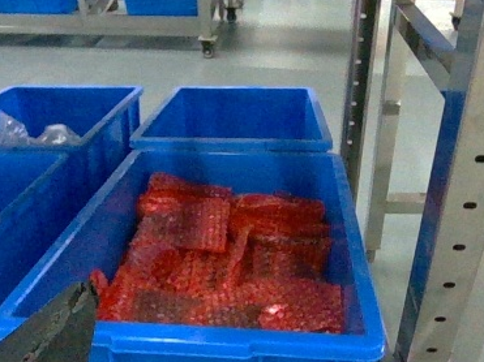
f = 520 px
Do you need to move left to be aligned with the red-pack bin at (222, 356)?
yes
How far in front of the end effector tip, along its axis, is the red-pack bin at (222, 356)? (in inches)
The gripper's remaining advance to be level with the red-pack bin at (222, 356) is 9.1 inches.
